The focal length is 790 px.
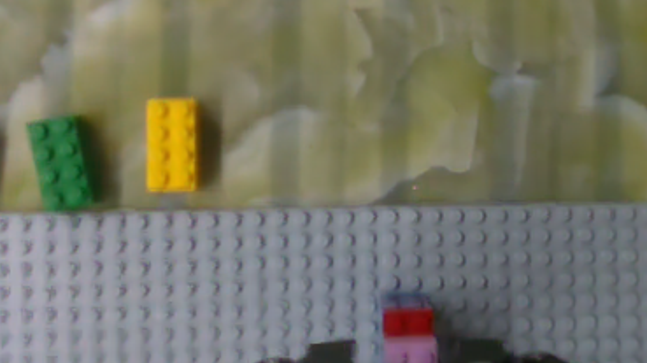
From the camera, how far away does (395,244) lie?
287mm

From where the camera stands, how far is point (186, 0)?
0.29 m

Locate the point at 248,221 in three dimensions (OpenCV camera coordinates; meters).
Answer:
(-0.026, 0.014, 0.289)

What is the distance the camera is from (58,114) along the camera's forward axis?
29.4cm

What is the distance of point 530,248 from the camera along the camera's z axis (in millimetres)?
285

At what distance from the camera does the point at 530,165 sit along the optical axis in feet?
0.94

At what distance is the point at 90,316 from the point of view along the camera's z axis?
29.1 cm

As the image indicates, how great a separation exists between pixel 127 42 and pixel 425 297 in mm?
140

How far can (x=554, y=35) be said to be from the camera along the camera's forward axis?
0.28m

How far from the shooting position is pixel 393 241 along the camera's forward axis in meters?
0.29

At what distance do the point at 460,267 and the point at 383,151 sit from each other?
51 mm

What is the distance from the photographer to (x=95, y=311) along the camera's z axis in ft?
0.95

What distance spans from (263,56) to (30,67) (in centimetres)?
8.1

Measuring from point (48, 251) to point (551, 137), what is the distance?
7.20 inches

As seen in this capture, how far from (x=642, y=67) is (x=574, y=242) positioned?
7.1cm

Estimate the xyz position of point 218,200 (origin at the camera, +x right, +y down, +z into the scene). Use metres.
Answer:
(-0.037, 0.007, 0.292)

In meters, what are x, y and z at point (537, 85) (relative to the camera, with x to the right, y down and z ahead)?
(0.079, -0.036, 0.286)

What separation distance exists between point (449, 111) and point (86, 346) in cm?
15.2
